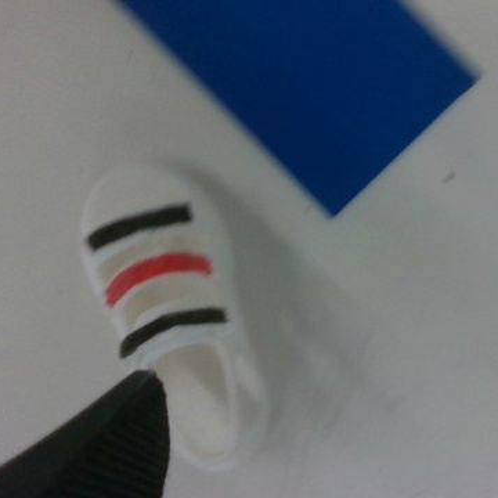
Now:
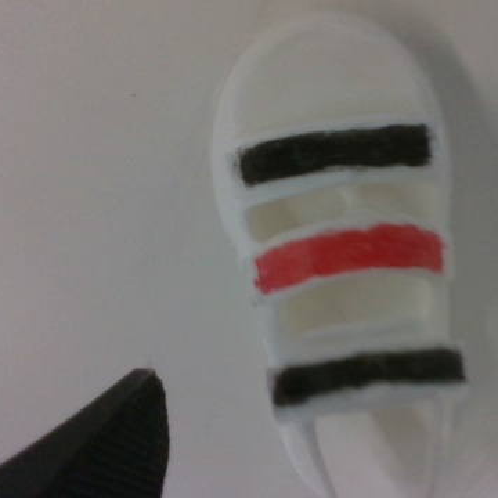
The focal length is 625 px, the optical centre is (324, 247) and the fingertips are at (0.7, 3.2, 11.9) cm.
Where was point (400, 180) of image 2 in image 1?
[182, 230]
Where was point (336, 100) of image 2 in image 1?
[145, 199]
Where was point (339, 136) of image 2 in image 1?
[139, 214]
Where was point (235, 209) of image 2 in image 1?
[93, 270]
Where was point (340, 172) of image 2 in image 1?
[144, 231]
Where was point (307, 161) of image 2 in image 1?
[124, 230]
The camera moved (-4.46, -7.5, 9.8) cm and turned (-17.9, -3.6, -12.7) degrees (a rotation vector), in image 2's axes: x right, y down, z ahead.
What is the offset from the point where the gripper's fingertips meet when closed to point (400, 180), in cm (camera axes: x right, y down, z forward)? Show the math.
Same point in image 1: (182, 230)
Lens distortion: small
With the camera's turn undone = (182, 230) rotated by (17.9, 3.6, 12.7) degrees = (245, 0)
Parallax in y = 0 − 180 = -180 px
Pixels from centre = 0 − 247 = -247 px
Depth = (focal length × move down − pixels from centre × move ahead) ÷ parallax = (625 × (-7.5) − (-247) × 9.8) ÷ (-180) = (-4687.5 − (-2420.6)) ÷ (-180) = -2266.9 ÷ (-180) = 12.6 cm
Right of the camera = (x − centre x) × depth ÷ focal length = (400 − 324) × 12.6 ÷ 625 = 1.5 cm
Down from the camera = (y − centre y) × depth ÷ focal length = (180 − 247) × 12.6 ÷ 625 = -1.4 cm
From the fingertips = (right, down, depth) − fingertips = (1.5, -1.4, 12.6) − (0.7, 3.2, 11.9) = (0.8, -4.6, 0.7) cm
Is that point where the fingertips would close? no
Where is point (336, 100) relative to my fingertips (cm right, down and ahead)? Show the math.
Same point in image 1: (145, 199)
Lens distortion: small
With the camera's turn undone = (145, 199) rotated by (17.9, 3.6, 12.7) degrees = (212, -43)
Parallax in y = -43 − 100 = -143 px
Pixels from centre = -43 − 247 = -290 px
Depth = (focal length × move down − pixels from centre × move ahead) ÷ parallax = (625 × (-7.5) − (-290) × 9.8) ÷ (-143) = (-4687.5 − (-2842)) ÷ (-143) = -1845.5 ÷ (-143) = 12.9 cm
Right of the camera = (x − centre x) × depth ÷ focal length = (336 − 324) × 12.9 ÷ 625 = 0.2 cm
Down from the camera = (y − centre y) × depth ÷ focal length = (100 − 247) × 12.9 ÷ 625 = -3.0 cm
From the fingertips = (right, down, depth) − fingertips = (0.2, -3.0, 12.9) − (0.7, 3.2, 11.9) = (-0.5, -6.2, 1.0) cm
Is that point where the fingertips would close? no
